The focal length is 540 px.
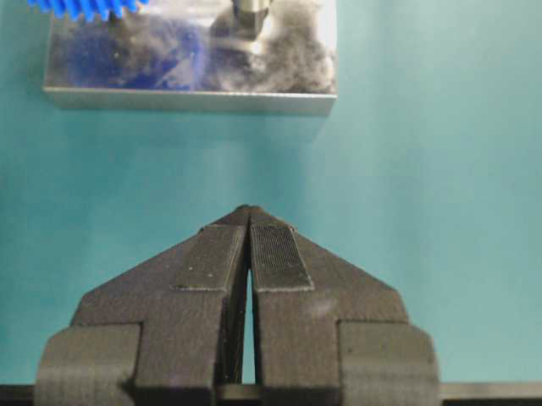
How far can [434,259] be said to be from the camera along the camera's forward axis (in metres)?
0.25

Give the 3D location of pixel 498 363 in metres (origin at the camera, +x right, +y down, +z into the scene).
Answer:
(0.106, 0.073, 0.239)

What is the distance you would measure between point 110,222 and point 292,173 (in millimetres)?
89

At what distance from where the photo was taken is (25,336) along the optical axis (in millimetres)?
238

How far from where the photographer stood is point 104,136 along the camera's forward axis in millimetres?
261

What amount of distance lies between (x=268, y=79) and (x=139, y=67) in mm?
60

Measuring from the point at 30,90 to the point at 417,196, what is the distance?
0.20 m

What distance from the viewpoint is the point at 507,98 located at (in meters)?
0.27

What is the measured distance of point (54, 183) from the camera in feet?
0.84

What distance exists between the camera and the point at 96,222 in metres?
0.25

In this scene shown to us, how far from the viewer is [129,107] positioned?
261 mm

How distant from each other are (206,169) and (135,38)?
6.9cm

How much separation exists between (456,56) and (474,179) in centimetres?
6.6

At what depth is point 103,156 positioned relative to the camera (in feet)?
0.85

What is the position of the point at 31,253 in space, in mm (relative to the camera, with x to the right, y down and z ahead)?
(-105, 25, 247)

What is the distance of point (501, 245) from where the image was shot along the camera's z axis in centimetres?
25.2

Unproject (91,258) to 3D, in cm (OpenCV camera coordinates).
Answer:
(-7.8, 2.7, 24.7)

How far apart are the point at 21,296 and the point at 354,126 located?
0.573 feet
